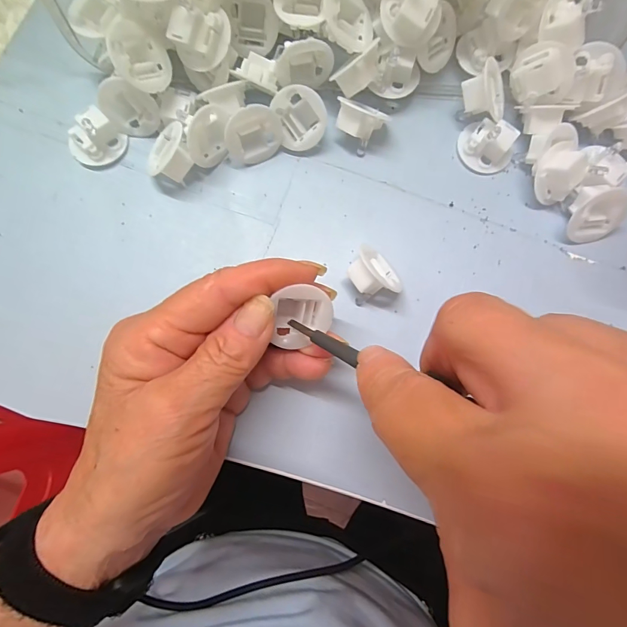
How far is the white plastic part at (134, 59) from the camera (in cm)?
20.3
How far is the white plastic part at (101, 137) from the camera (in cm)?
21.9
